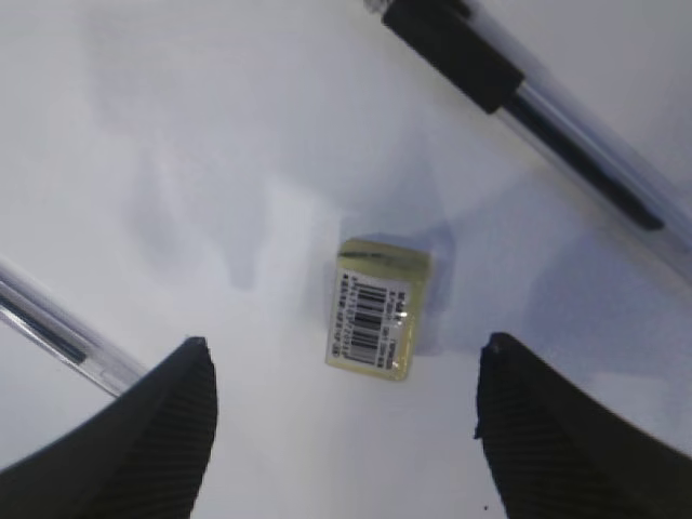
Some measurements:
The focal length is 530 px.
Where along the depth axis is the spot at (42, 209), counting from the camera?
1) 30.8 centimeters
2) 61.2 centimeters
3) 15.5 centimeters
3
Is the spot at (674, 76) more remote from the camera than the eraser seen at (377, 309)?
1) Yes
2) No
2
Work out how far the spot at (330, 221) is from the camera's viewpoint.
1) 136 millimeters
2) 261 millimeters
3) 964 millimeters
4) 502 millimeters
1
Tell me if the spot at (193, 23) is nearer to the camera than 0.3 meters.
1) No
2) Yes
2
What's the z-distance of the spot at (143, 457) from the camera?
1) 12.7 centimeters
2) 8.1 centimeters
2
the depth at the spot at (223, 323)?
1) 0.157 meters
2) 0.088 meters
1
